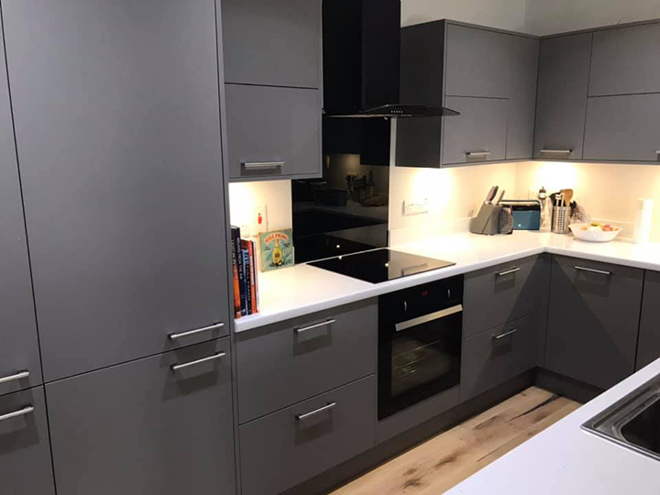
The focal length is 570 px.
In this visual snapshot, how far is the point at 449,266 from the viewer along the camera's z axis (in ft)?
9.17

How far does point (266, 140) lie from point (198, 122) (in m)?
0.42

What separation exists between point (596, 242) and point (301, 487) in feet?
7.24

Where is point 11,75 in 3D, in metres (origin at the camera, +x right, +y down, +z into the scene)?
(-0.83, -0.45, 1.48)

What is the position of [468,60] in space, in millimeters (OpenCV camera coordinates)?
(745, -1001, 3033)

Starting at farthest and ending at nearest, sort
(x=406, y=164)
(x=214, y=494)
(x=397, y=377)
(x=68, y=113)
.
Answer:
(x=406, y=164)
(x=397, y=377)
(x=214, y=494)
(x=68, y=113)

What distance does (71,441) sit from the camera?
5.70ft

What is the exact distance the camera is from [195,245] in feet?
6.19

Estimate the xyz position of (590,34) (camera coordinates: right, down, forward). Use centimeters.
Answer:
(148, -121, 320)

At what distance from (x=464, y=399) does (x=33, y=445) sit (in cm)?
210

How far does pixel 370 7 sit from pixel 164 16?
112 centimetres

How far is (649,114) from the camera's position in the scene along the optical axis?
9.99 ft

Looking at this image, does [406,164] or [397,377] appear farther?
[406,164]

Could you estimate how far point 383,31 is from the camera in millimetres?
2592

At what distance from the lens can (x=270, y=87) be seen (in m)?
2.19

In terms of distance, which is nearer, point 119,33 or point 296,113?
point 119,33

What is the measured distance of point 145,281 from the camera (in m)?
1.80

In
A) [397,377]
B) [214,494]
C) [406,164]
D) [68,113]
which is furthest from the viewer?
[406,164]

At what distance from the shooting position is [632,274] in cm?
292

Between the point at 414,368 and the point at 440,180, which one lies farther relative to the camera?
the point at 440,180

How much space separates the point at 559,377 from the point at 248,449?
2101 mm

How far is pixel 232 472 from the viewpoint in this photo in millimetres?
2121

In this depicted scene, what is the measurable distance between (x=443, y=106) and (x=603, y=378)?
1736mm
